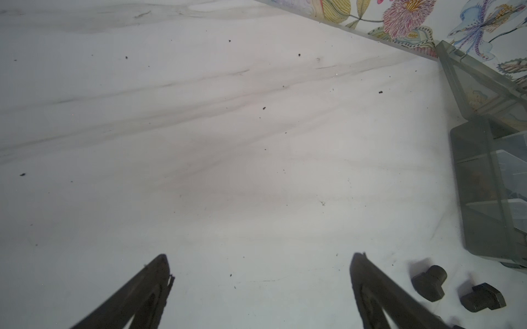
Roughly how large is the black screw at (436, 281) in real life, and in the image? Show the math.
Physical size: about 4.0 cm
Opposite edges: (418, 293), (447, 275)
Apparent size = sqrt((447 - 418)^2 + (293 - 275)^2) = 34 px
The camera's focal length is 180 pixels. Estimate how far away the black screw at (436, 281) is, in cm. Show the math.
Depth = focal length * physical size / apparent size = 180 * 4.0 / 34 = 21.2 cm
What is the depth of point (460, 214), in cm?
26.9
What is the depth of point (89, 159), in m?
0.160
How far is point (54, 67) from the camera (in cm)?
17.2
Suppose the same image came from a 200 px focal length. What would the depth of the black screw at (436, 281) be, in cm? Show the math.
Depth = focal length * physical size / apparent size = 200 * 4.0 / 34 = 23.5 cm
